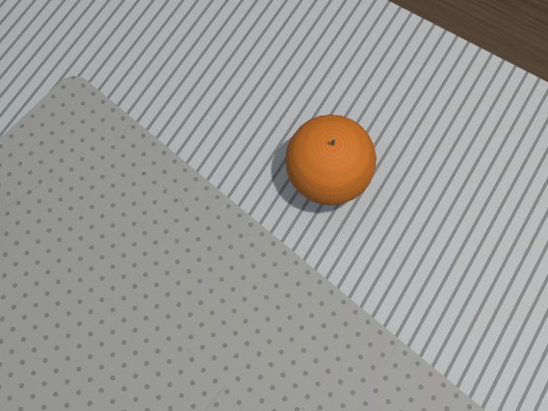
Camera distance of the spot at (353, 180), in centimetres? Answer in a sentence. The spot at (353, 180) has a depth from the camera of 45.7cm.
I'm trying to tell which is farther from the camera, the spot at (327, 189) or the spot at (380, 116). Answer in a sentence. Seen from the camera, of the spot at (327, 189) and the spot at (380, 116) the further one is the spot at (380, 116).
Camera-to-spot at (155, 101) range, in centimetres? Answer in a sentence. The camera sees the spot at (155, 101) at a depth of 53.7cm.
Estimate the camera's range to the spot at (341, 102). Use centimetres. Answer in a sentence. In camera coordinates, the spot at (341, 102) has a depth of 53.2cm.
